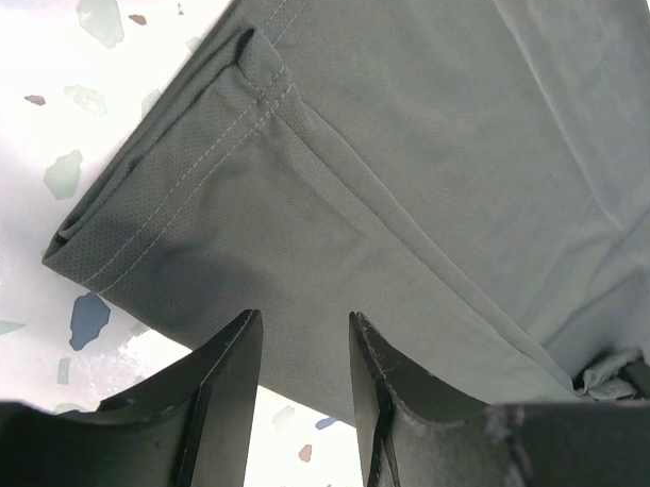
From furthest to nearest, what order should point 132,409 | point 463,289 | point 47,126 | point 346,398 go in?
point 463,289 > point 346,398 > point 47,126 > point 132,409

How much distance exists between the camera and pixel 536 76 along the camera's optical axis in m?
0.245

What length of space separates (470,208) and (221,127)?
15.0 centimetres

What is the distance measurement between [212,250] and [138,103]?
5.9cm

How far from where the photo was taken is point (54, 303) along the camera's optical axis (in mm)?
143

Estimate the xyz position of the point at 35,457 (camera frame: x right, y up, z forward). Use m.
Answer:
(-0.025, -0.018, 0.035)

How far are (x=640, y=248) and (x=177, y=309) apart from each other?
0.394 meters

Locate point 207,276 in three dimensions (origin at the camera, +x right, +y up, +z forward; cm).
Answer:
(-4.8, -1.4, 16.8)

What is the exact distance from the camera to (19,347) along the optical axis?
0.458ft

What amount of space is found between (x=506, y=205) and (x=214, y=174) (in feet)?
0.598

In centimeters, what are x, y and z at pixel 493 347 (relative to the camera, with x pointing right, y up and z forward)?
(11.4, -7.1, 27.9)

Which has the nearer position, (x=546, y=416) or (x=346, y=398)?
(x=546, y=416)

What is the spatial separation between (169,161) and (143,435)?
0.122 metres

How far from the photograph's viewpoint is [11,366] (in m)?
0.139

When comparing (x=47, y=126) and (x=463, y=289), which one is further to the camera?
(x=463, y=289)

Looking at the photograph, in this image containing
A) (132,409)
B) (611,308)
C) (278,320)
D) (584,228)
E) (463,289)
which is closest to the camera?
(132,409)

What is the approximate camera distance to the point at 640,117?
31.6 centimetres

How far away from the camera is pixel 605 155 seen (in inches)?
11.89

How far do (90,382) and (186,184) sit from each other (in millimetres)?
82

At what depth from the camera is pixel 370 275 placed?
211 millimetres

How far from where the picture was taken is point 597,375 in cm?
35.6

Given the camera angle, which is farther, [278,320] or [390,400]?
[278,320]

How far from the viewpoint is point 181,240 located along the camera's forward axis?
0.160 meters
